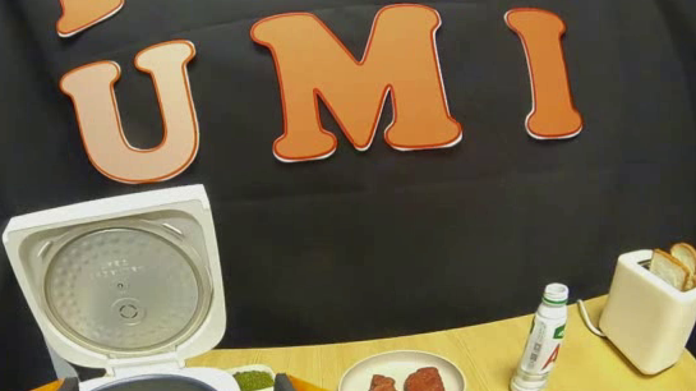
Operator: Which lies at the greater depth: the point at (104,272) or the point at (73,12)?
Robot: the point at (73,12)
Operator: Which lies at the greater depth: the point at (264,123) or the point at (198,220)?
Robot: the point at (264,123)
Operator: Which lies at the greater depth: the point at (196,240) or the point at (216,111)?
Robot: the point at (216,111)
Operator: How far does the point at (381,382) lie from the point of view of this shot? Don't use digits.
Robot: twenty-three inches
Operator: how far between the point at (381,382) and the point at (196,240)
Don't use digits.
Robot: sixteen inches
